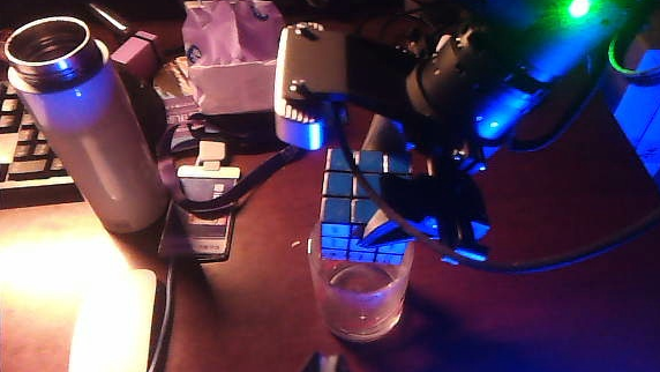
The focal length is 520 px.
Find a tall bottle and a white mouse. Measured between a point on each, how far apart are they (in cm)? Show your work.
Tall bottle: pixel (64, 76), depth ~ 36.2 cm
White mouse: pixel (110, 347), depth ~ 41.1 cm
Gap across the image ~ 20.4 cm
Depth gap = 41.1 - 36.2 = 4.9 cm
Distance = sqrt(gap across the image**2 + depth gap**2) = sqrt(20.4**2 + 4.9**2) = 21.0 cm
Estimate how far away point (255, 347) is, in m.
0.428
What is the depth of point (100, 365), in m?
0.402
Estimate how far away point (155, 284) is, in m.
0.451
